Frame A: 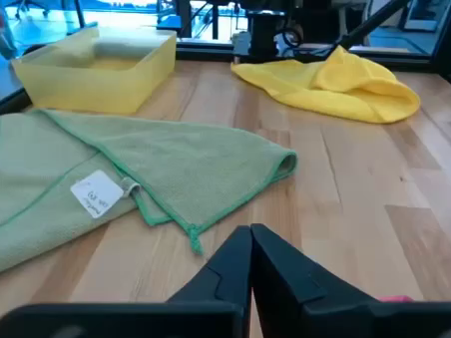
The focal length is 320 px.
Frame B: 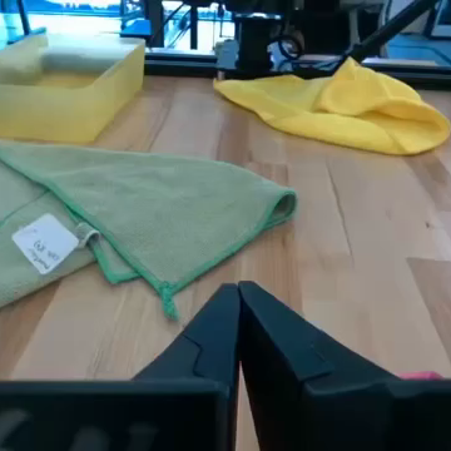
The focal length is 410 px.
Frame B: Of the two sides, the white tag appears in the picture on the left.
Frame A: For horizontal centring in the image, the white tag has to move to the right.
